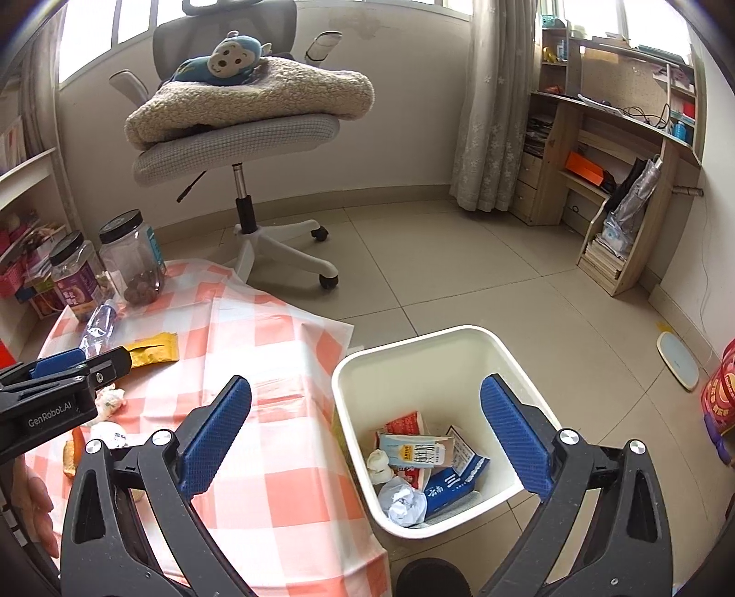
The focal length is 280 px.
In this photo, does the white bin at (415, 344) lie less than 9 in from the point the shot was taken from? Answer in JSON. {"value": false}
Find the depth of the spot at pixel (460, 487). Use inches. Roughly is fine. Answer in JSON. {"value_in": 15}
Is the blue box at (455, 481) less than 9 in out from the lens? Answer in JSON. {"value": false}
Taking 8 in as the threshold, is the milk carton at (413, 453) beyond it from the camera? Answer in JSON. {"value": true}
